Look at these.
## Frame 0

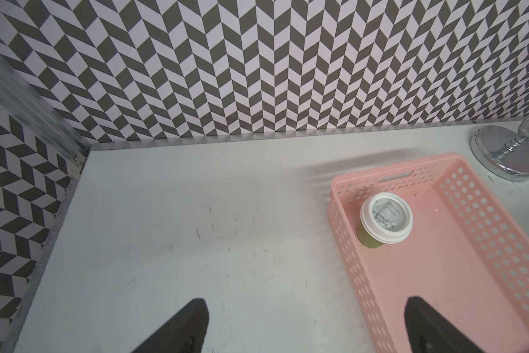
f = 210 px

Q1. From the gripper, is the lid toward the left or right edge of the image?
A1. right

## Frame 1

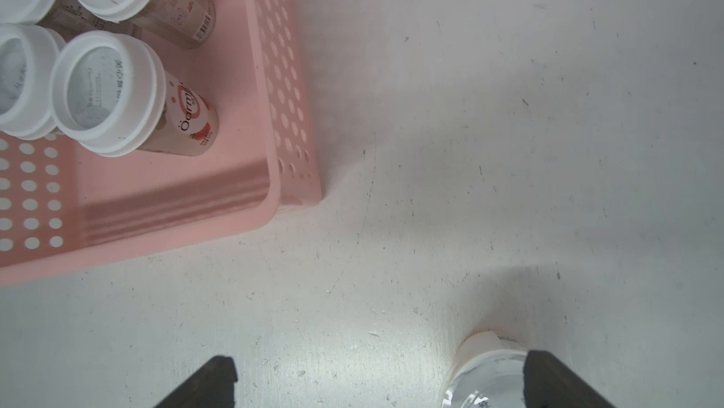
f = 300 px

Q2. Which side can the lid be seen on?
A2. left

